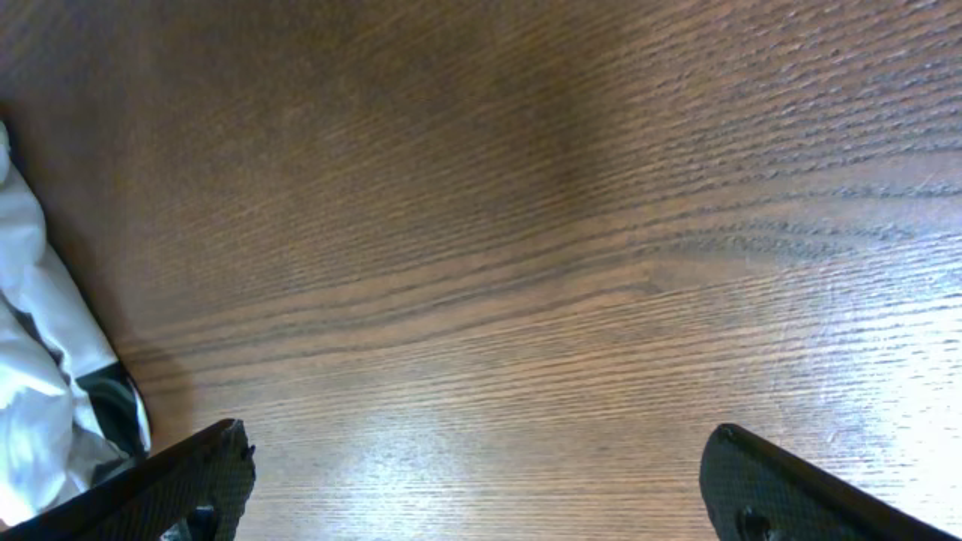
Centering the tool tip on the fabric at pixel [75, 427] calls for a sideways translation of 22 centimeters left.
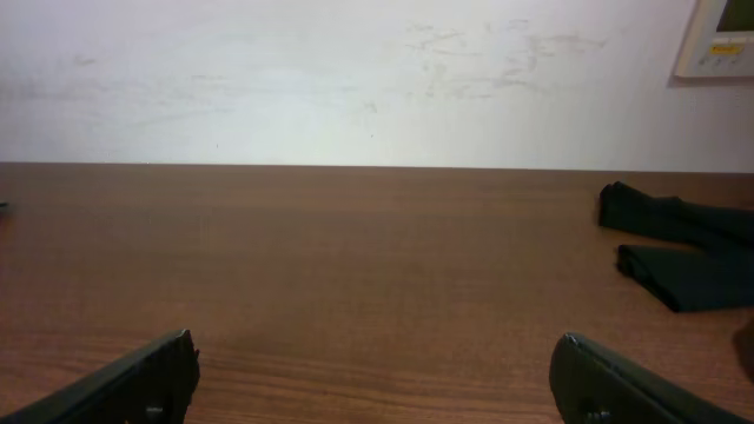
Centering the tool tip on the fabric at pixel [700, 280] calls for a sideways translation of 30 centimeters right.
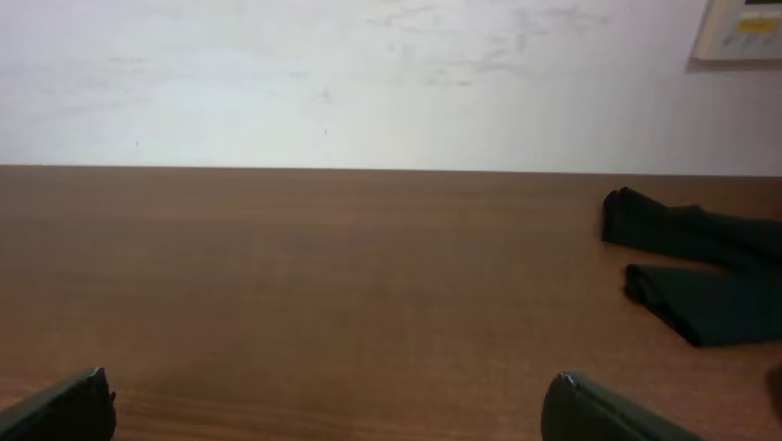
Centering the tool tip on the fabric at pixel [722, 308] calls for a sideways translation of 30 centimeters right.
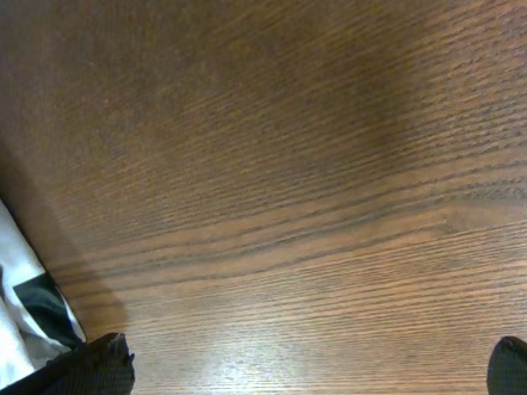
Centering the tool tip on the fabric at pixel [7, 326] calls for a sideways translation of 20 centimeters left.
